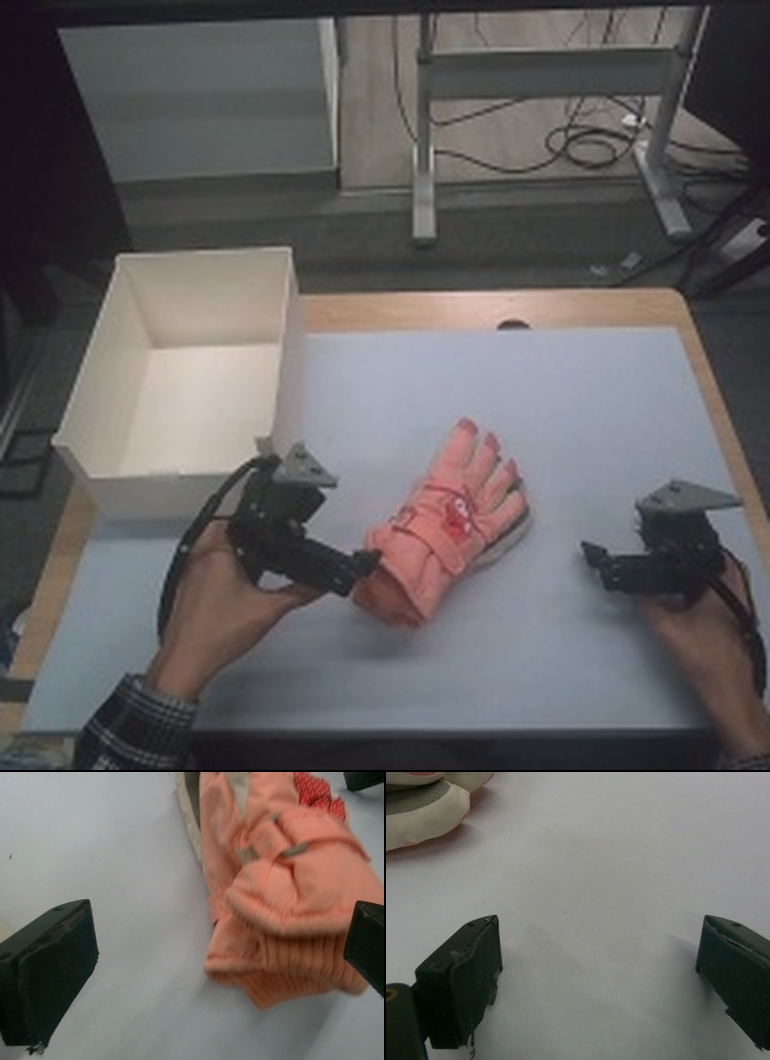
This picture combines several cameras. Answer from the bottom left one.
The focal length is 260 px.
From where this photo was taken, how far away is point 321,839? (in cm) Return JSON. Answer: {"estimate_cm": 12.0}
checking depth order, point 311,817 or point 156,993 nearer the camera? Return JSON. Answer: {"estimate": "point 311,817"}
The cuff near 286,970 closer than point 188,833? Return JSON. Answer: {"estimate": true}
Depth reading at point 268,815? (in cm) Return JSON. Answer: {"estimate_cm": 13.1}
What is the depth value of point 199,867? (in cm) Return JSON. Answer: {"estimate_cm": 22.3}
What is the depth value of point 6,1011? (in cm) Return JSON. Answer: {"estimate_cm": 5.5}
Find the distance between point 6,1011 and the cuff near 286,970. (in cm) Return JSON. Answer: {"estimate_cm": 10.8}
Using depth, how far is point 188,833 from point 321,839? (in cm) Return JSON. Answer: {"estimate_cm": 13.7}
